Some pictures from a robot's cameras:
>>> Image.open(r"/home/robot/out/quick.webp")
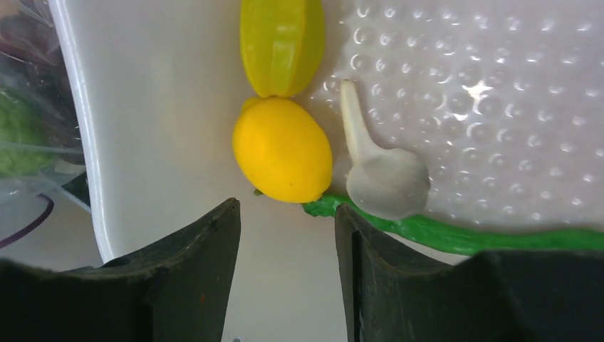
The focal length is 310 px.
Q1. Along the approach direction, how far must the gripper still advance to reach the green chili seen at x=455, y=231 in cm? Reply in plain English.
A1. The approach-axis offset between the TCP and the green chili seen at x=455, y=231 is 2.8 cm.

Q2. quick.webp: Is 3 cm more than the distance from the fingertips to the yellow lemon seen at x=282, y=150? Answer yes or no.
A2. no

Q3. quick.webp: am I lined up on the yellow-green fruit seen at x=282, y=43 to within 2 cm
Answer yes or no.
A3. no

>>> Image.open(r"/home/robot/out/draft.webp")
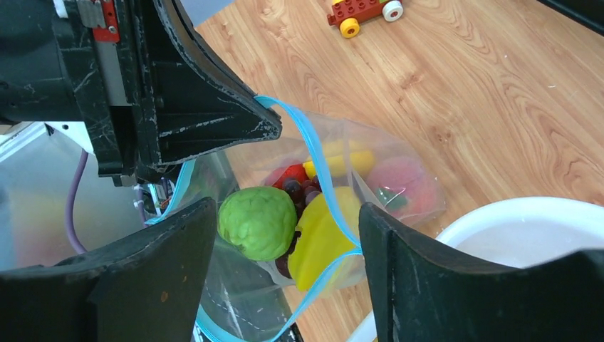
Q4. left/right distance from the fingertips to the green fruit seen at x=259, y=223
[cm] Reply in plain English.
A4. Relative to the jaws, the side-to-side position of the green fruit seen at x=259, y=223 is 2.9 cm left.

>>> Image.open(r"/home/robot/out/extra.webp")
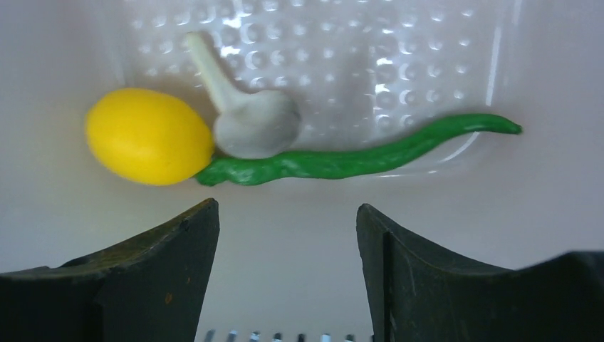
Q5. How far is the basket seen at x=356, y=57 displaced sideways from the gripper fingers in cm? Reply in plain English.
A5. Measured sideways from the fingers, the position of the basket seen at x=356, y=57 is 4.6 cm right.

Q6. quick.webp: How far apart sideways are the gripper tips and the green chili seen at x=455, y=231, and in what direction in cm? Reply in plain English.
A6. Centering the tool tip on the green chili seen at x=455, y=231 calls for a sideways translation of 12.3 cm right.

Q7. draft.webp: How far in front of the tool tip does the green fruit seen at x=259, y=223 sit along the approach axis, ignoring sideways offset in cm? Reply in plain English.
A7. The forward offset of the green fruit seen at x=259, y=223 from the gripper's fingertips along the approach axis is 5.2 cm.

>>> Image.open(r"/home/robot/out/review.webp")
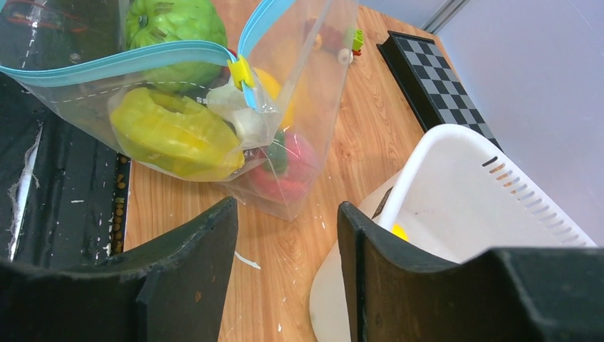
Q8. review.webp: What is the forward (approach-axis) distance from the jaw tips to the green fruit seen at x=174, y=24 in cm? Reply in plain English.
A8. The approach-axis offset between the TCP and the green fruit seen at x=174, y=24 is 11.7 cm.

